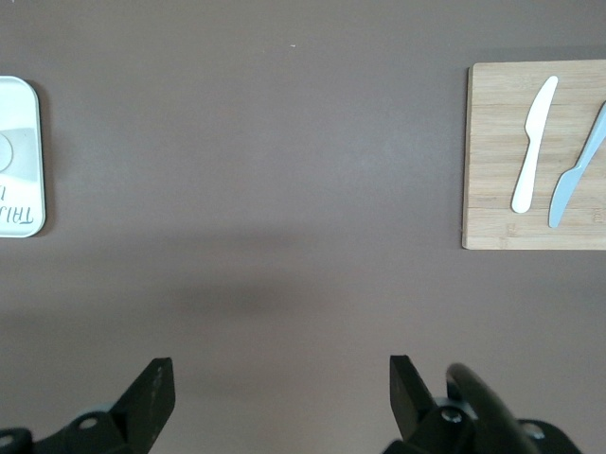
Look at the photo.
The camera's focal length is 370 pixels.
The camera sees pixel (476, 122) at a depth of 46.3 centimeters.
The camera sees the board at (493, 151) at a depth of 46.6 centimeters.
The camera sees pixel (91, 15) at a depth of 48.7 centimeters.
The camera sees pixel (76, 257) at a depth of 52.5 centimeters.
